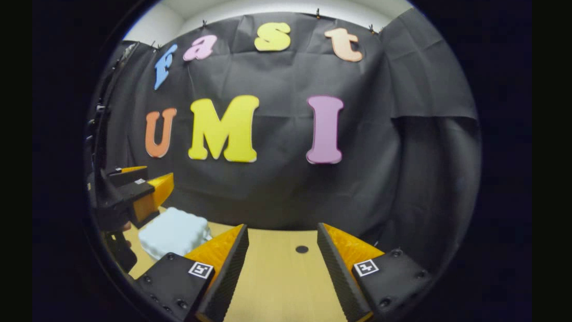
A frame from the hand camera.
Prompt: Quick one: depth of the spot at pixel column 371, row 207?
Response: 730 millimetres.

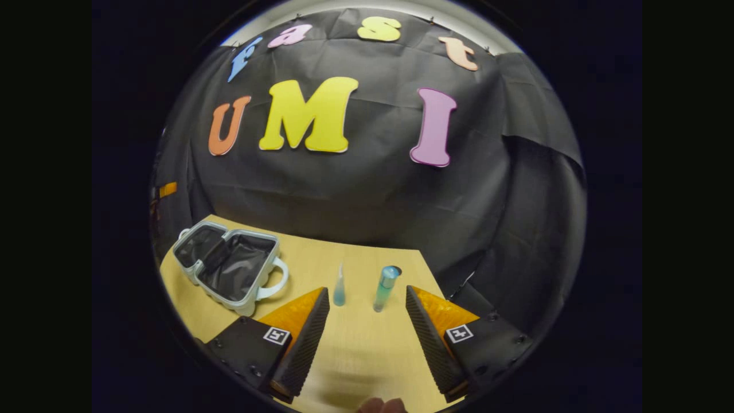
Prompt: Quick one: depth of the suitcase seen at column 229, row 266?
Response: 418 millimetres.

